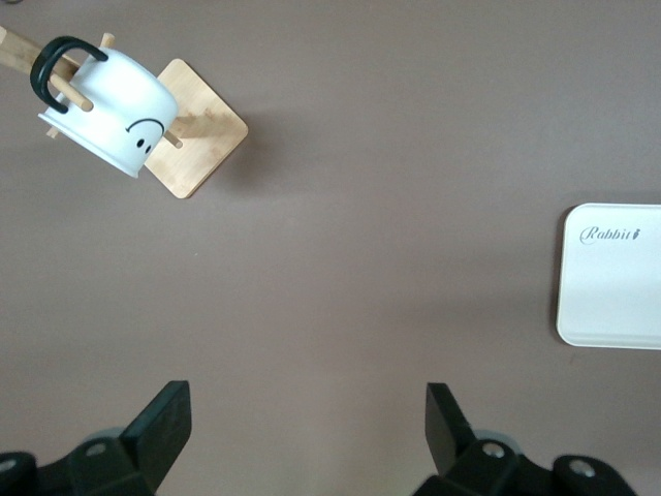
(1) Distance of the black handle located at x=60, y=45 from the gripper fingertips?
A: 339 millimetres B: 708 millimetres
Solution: A
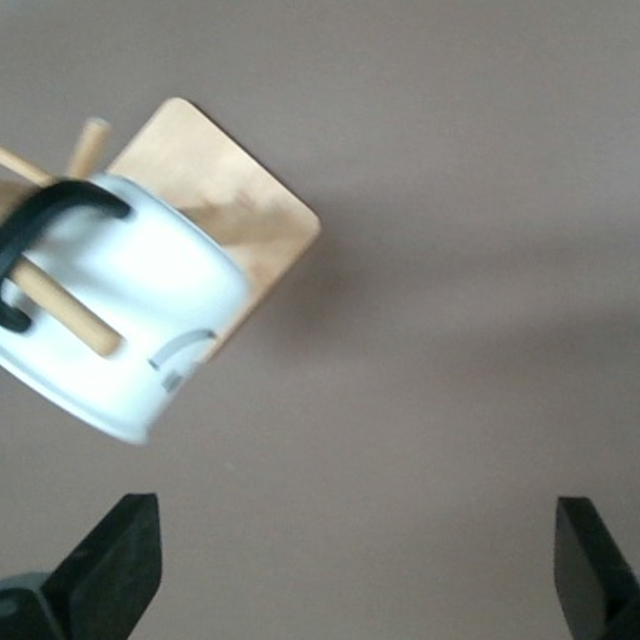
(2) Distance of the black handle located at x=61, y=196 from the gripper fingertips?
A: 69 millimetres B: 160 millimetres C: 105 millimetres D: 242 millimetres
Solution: B
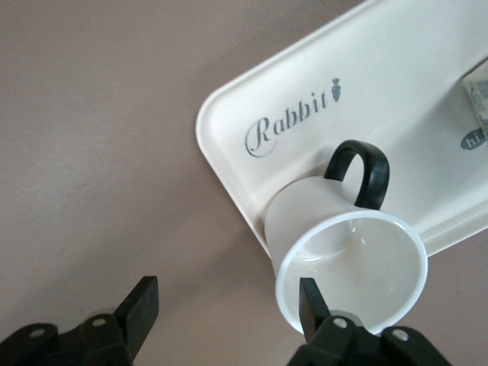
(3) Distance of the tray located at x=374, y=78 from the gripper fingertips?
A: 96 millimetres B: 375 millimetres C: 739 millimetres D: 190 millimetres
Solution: D
